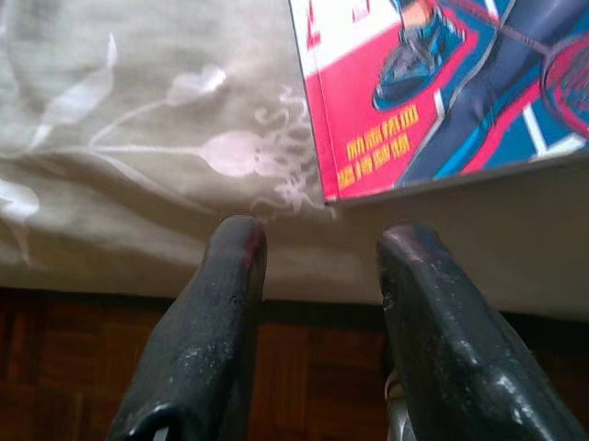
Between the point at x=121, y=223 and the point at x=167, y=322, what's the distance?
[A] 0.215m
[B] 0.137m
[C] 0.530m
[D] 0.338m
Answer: B
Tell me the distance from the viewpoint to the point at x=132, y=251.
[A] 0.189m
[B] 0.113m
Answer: A
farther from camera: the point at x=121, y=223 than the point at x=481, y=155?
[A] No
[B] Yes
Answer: B
